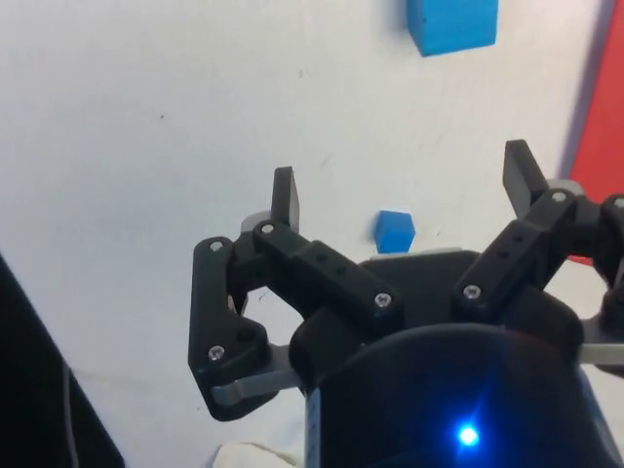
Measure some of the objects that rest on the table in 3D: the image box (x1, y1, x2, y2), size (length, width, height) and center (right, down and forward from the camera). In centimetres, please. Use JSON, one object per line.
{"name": "small blue cube", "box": [374, 211, 415, 254], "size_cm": [3.0, 2.8, 3.3], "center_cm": [7.7, -0.1, 55.2]}

